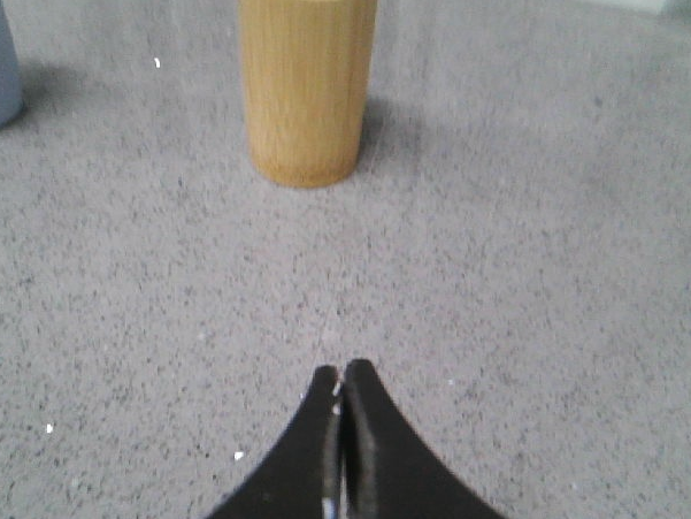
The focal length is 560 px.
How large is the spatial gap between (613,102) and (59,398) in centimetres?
46.6

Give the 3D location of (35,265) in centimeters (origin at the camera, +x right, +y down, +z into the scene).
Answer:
(-17.5, 0.3, 32.0)

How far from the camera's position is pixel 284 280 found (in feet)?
1.081

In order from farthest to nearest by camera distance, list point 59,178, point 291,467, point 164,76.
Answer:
point 164,76 > point 59,178 > point 291,467

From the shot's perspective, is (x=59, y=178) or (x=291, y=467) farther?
(x=59, y=178)

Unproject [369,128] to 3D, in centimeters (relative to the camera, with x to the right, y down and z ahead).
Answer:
(1.8, -10.0, 43.2)

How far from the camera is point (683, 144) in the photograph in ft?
1.494

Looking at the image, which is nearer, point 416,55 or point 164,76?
point 164,76

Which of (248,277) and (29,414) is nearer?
(29,414)

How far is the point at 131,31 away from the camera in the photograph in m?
0.488

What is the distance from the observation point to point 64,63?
44.8 cm

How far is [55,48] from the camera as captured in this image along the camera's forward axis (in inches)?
18.12

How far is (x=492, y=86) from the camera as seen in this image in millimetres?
486

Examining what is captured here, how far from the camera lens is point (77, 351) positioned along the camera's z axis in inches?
11.33

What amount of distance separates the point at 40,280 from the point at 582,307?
1.014ft

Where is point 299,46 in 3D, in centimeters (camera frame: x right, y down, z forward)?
(-2.5, -11.4, 30.3)

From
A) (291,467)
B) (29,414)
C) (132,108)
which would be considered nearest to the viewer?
(291,467)

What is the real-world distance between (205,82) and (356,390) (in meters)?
0.403

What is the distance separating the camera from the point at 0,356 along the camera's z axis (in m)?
0.282

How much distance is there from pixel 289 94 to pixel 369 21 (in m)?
0.060

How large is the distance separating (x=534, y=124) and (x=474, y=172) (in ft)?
0.278

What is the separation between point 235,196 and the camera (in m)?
0.370

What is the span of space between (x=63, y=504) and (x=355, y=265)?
0.189m
